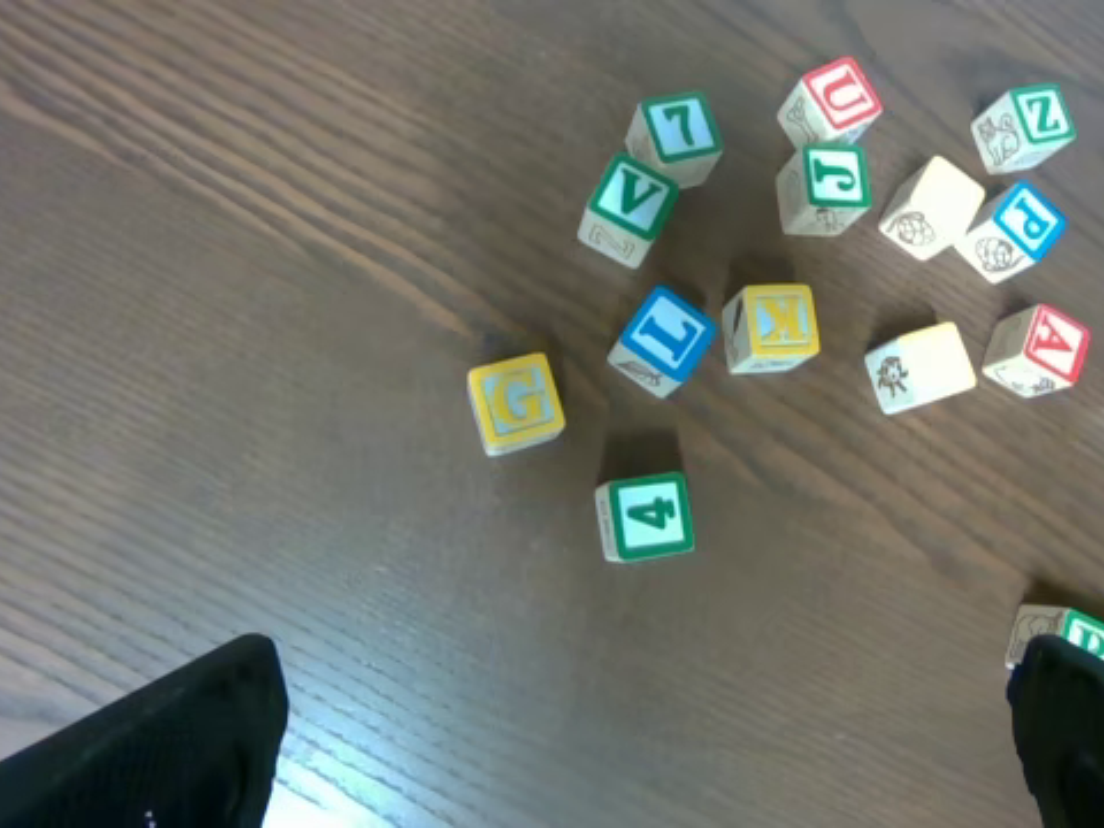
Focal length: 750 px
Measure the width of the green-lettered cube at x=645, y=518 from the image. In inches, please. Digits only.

1.4

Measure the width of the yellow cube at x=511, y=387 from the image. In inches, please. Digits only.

1.2

